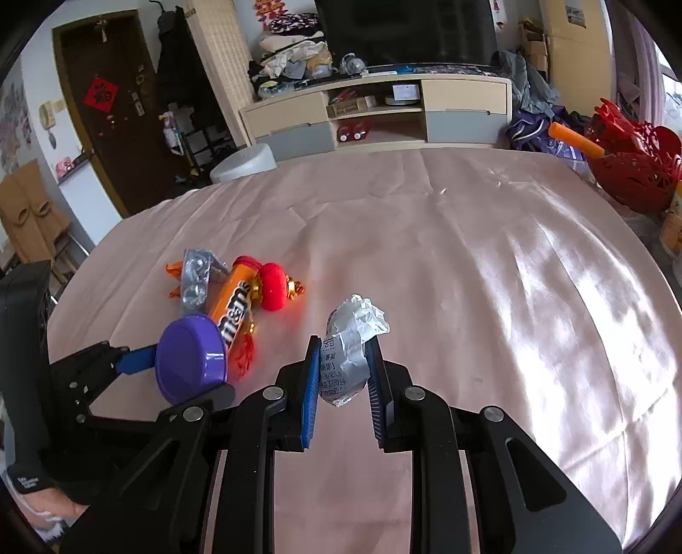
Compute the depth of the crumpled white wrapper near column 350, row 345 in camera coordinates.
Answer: 11.0 centimetres
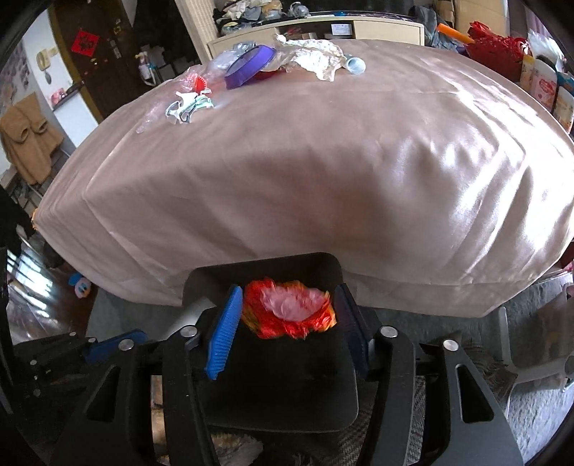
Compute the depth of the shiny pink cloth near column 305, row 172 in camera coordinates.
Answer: 12.5 centimetres
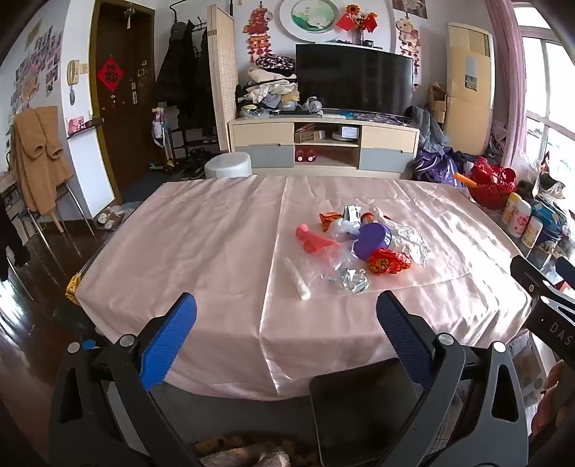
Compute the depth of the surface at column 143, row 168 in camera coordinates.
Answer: 199.4 centimetres
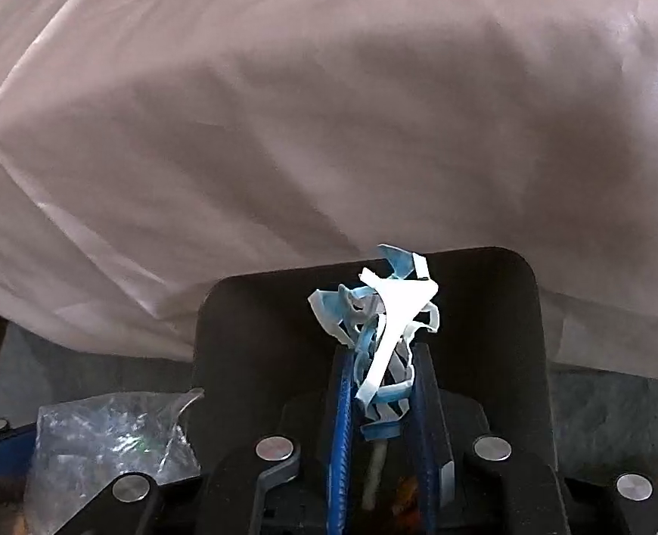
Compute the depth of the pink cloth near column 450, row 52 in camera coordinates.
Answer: 11.0 centimetres
